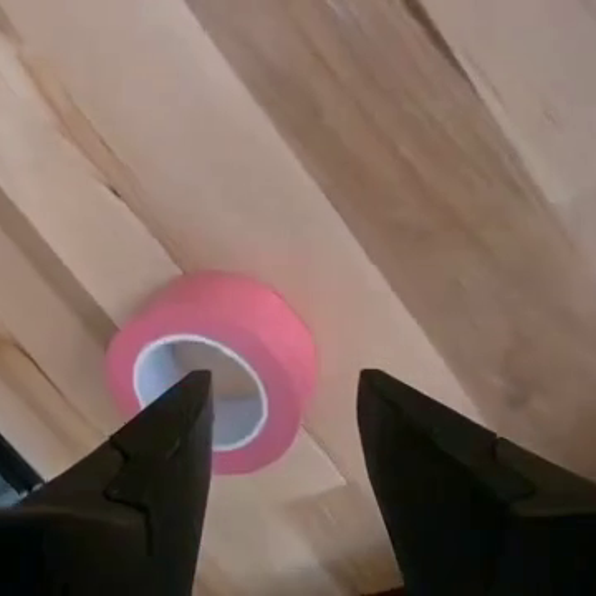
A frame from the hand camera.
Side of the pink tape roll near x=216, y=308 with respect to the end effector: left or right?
left
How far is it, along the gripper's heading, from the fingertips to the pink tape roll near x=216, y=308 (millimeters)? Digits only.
48
